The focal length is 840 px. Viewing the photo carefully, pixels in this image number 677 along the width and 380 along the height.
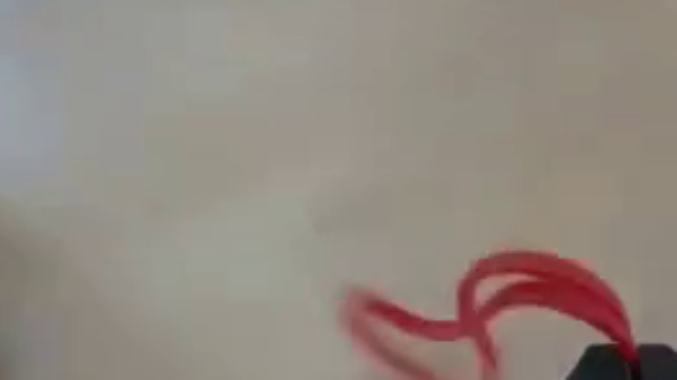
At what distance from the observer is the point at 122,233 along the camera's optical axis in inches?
7.24

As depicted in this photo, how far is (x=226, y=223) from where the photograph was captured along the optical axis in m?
0.175

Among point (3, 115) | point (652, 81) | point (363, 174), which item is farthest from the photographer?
point (3, 115)

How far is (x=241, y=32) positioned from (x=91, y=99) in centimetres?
3.5

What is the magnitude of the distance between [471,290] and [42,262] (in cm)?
9.2

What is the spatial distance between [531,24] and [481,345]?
0.062 meters

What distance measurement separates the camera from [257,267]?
0.574 feet

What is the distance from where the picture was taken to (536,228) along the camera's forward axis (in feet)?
0.500

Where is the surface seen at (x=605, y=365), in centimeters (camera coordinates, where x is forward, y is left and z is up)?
(9.3, -3.1, -2.0)

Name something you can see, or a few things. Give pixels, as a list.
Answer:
- thin red rubber band [463,321]

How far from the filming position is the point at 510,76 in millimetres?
148

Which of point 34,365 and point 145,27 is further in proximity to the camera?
point 34,365

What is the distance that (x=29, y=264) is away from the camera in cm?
19.3

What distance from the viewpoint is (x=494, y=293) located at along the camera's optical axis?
0.158 m

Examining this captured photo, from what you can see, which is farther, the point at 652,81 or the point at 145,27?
the point at 145,27

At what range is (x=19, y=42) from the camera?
0.181 meters

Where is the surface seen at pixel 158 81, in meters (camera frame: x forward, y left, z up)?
(0.173, 0.033, 0.021)

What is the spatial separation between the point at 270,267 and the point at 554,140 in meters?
0.063
